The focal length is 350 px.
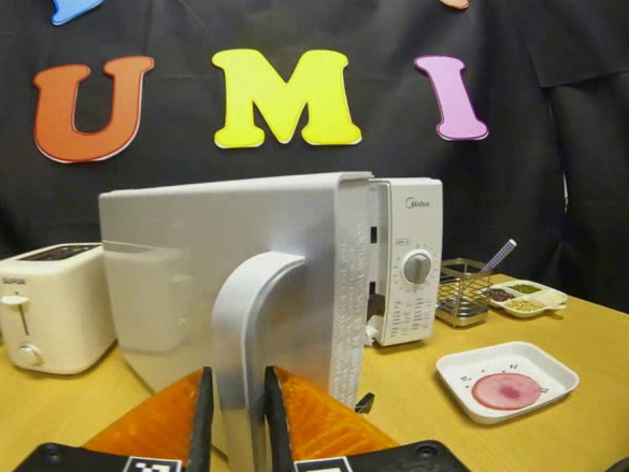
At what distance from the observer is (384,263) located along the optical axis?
15.73 inches

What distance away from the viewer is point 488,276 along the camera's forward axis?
506 mm

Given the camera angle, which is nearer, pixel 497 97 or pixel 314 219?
pixel 314 219

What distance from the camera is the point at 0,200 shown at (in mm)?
524

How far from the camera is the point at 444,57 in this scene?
0.791 metres

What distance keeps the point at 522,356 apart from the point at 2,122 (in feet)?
3.570

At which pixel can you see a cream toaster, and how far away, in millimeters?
(48, 306), 279 millimeters

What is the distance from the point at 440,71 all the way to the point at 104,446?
1.004m

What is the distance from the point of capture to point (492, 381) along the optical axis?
1.024 feet

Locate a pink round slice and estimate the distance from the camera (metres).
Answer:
[504, 390], 0.289 metres

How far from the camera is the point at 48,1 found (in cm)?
49.9

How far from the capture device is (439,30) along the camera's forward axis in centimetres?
78.8

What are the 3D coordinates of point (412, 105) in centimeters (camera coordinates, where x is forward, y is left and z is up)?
(78.2, -25.7, 35.9)

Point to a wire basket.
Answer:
[463,290]

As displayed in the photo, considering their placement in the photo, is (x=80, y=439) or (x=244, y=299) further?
(x=80, y=439)

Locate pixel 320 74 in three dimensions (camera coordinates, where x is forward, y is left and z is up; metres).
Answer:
(0.748, -0.031, 0.437)

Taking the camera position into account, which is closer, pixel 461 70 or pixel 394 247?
pixel 394 247

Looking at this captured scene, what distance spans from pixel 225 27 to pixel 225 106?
10.23 inches

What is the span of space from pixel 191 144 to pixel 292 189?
2.096 feet

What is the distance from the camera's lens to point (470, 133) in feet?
2.681

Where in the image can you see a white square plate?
(555, 373)
